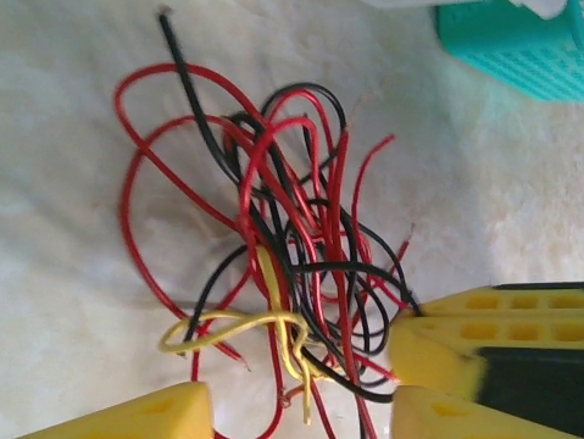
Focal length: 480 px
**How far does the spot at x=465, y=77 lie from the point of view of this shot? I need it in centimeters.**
around 40 centimetres

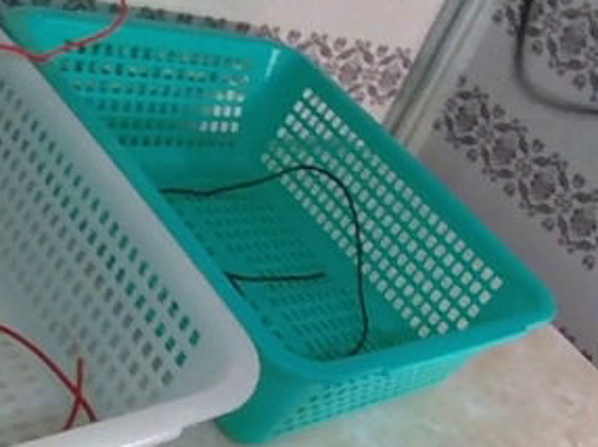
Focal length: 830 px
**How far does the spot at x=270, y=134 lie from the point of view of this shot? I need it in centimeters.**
around 74 centimetres

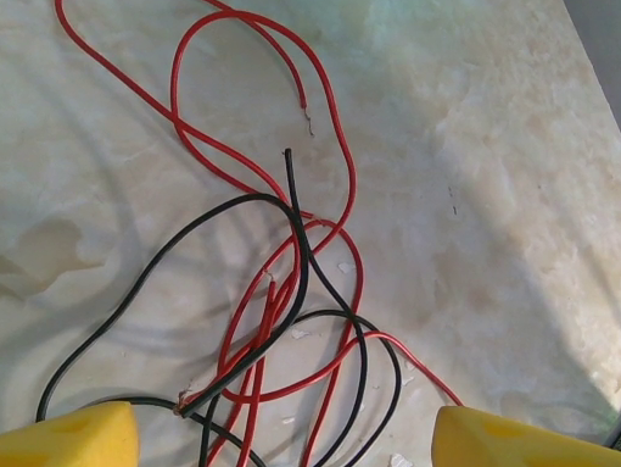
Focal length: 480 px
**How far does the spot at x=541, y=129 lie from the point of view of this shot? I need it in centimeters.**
around 45 centimetres

